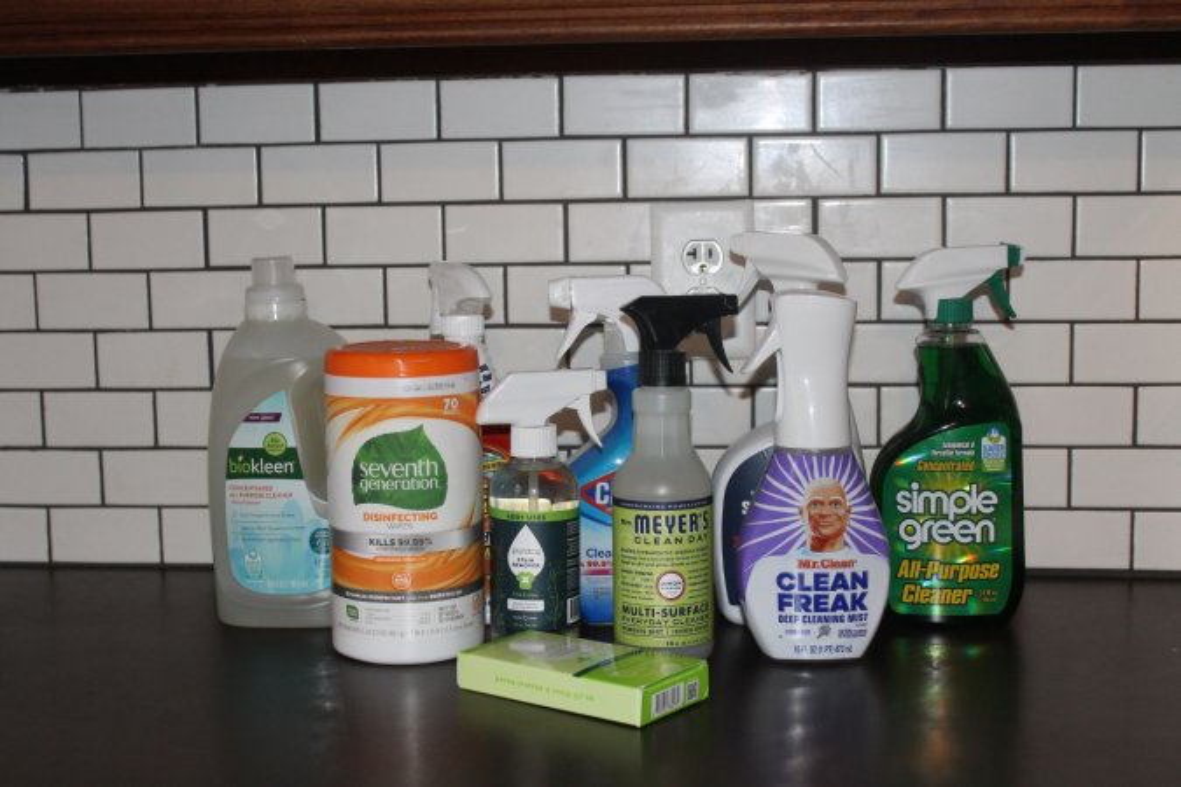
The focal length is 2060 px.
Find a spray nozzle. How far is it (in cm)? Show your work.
Location: (539, 406)
Endpoints: (478, 422), (606, 385)
Size in the image = sqrt((606 - 478)^2 + (422 - 385)^2) = 133 px
True size: about 9.0 cm
Depth = focal length * true size / size in the image = 2060 * 9.0 / 133 = 139.4 cm
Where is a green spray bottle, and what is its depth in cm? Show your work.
Location: (954, 453)
Endpoints: (950, 621), (961, 247)
Size in the image = sqrt((961 - 950)^2 + (621 - 247)^2) = 374 px
True size: about 26.6 cm
Depth = focal length * true size / size in the image = 2060 * 26.6 / 374 = 146.5 cm
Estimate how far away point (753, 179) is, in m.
1.588
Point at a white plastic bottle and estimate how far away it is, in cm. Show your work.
Location: (272, 460)
Endpoints: (268, 625), (272, 257)
Size in the image = sqrt((272 - 268)^2 + (625 - 257)^2) = 368 px
True size: about 26.6 cm
Depth = focal length * true size / size in the image = 2060 * 26.6 / 368 = 148.9 cm
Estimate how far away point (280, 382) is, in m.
1.487
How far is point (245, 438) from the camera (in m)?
1.482
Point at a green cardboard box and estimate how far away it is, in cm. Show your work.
Location: (585, 675)
Endpoints: (459, 663), (707, 689)
Size in the image = sqrt((707 - 459)^2 + (689 - 663)^2) = 249 px
True size: about 15.9 cm
Depth = focal length * true size / size in the image = 2060 * 15.9 / 249 = 131.5 cm
